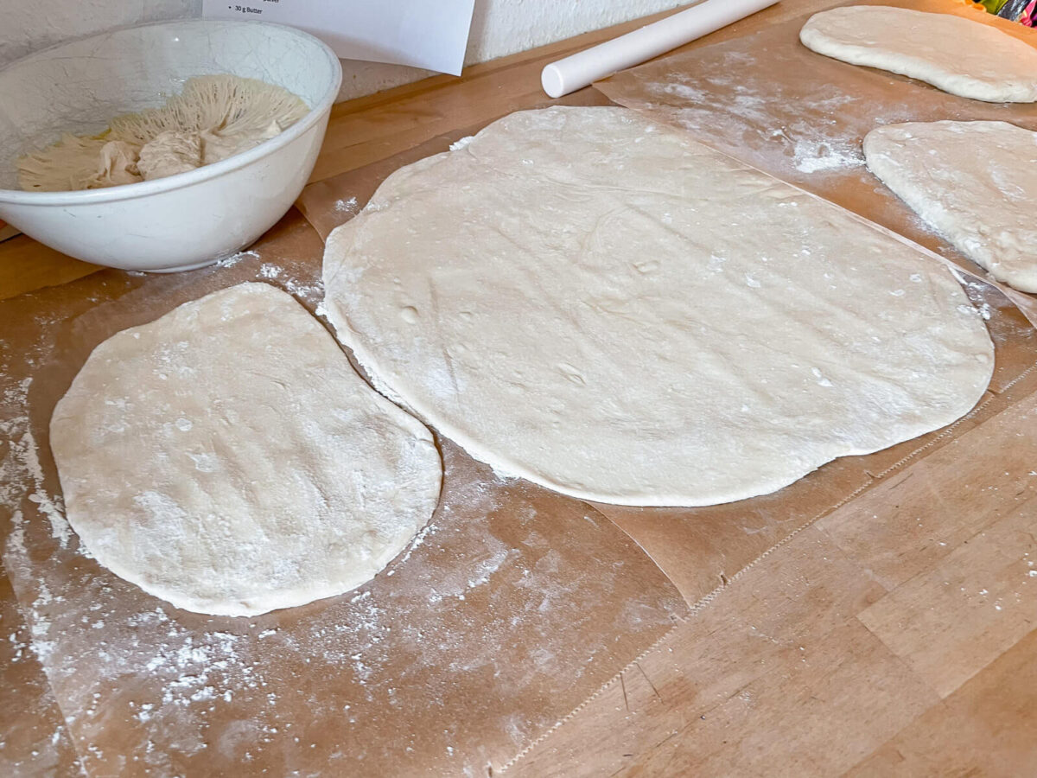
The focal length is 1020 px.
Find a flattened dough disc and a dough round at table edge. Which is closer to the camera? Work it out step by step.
Flattened dough disc: at (645, 315), depth ≈ 64.2 cm
Dough round at table edge: at (238, 450), depth ≈ 56.2 cm
Comparison: 56.2 < 64.2
Closer to the camera: dough round at table edge
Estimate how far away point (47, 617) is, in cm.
50.3
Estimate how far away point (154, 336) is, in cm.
61.7
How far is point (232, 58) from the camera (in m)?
0.72
